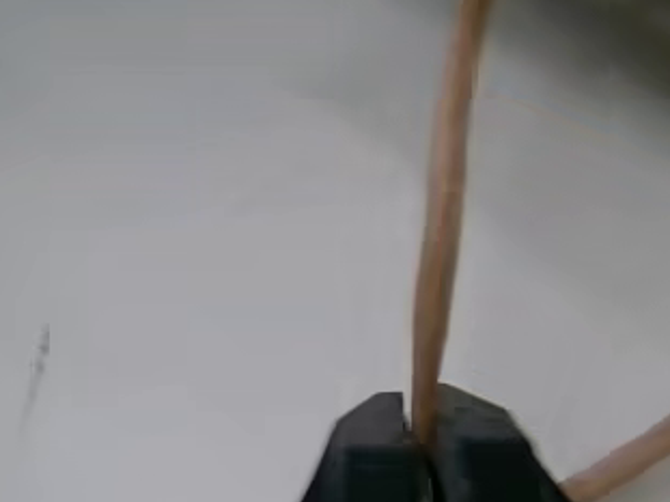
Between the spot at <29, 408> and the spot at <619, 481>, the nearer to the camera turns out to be the spot at <619, 481>.
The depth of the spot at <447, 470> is 7.2 cm.
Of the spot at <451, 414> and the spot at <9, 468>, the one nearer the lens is the spot at <451, 414>.
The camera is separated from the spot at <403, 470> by 7.3 cm.
